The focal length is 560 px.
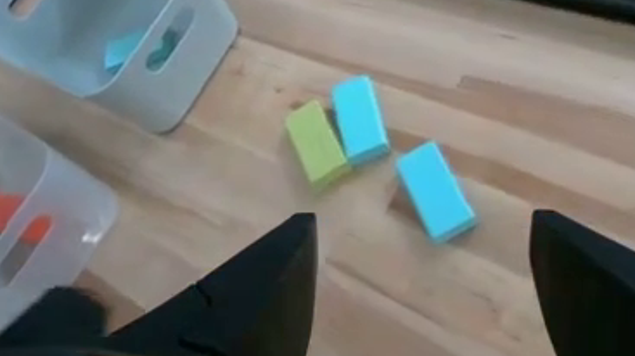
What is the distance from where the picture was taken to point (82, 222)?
441 millimetres

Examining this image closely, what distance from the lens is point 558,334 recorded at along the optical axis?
9.2 centimetres

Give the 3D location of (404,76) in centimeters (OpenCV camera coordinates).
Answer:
(6.5, -7.5, 41.0)

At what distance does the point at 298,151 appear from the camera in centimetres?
40.4

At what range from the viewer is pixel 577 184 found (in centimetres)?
33.2

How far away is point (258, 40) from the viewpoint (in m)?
0.481

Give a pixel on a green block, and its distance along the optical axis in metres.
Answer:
(315, 144), 0.401 metres

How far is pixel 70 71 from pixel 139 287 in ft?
0.803

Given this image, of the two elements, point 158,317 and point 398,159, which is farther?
point 398,159

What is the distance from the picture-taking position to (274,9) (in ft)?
1.602

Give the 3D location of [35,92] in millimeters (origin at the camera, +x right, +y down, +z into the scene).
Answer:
(-272, -85, 571)

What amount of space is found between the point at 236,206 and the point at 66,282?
0.145 m

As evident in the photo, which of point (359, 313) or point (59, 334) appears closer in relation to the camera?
point (59, 334)

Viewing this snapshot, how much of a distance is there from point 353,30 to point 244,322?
0.404 metres

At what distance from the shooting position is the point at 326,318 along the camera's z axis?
366 mm

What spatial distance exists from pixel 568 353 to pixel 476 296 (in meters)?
0.254

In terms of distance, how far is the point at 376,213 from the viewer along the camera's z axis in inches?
14.90

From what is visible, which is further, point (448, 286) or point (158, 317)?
point (448, 286)
